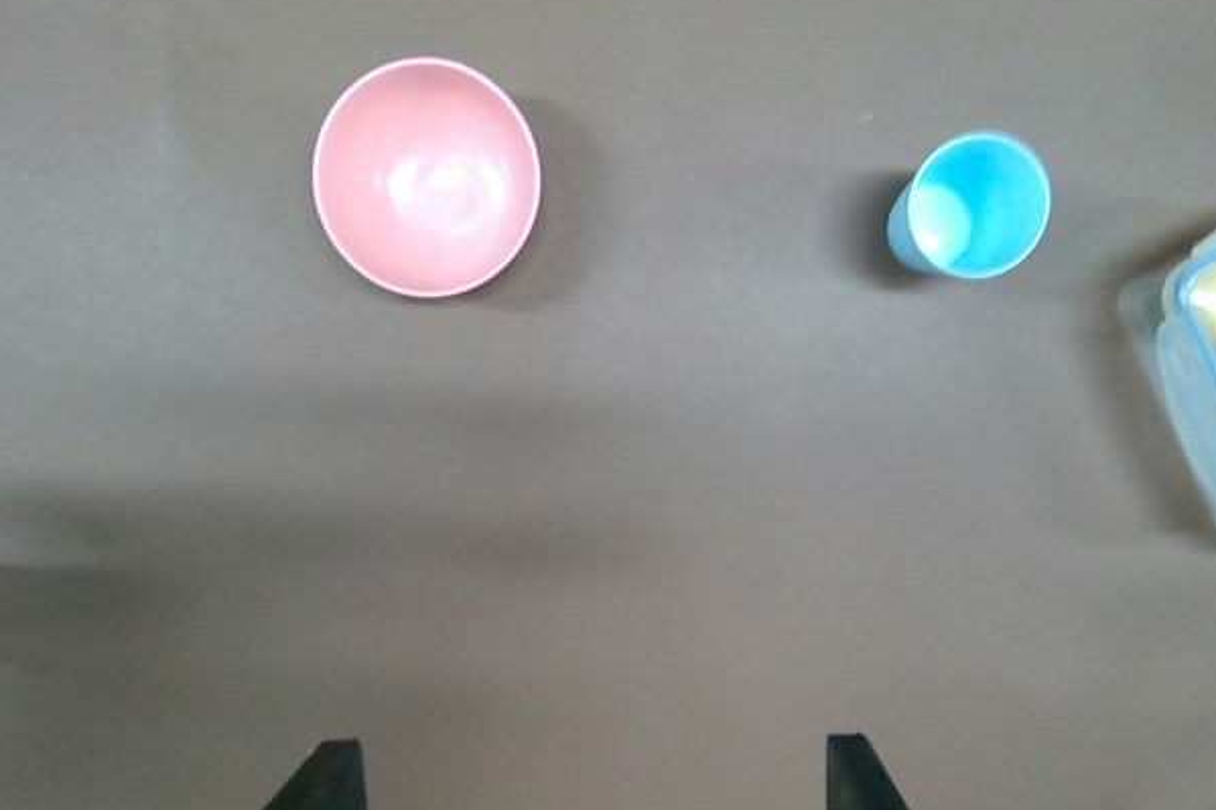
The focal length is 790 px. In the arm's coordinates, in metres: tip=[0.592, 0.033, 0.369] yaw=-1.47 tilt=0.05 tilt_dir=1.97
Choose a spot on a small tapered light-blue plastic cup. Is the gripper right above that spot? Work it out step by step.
Small tapered light-blue plastic cup: pixel (973, 212)
Where the gripper would land: (655, 478)
Gap right in the picture: about 0.200 m
Gap up in the picture: about 0.167 m
Picture right, in the arm's axes = (cos(yaw), sin(yaw)) = (cos(-1.47), sin(-1.47)) = (0.101, -0.995)
Picture up, in the arm's axes = (-sin(yaw), cos(yaw)) = (0.995, 0.101)
Move = gap right * picture right + gap up * picture up = 0.200 * (0.101, -0.995) + 0.167 * (0.995, 0.101) = (0.186, -0.182) m
Target = tip + move = (0.592, 0.033) + (0.186, -0.182) = (0.778, -0.149) m
Distance to move = sqrt(0.186^2 + (-0.182)^2) = 0.260 m
Lined up (within 0.02 m)? 0.260 >= 0.02, so no
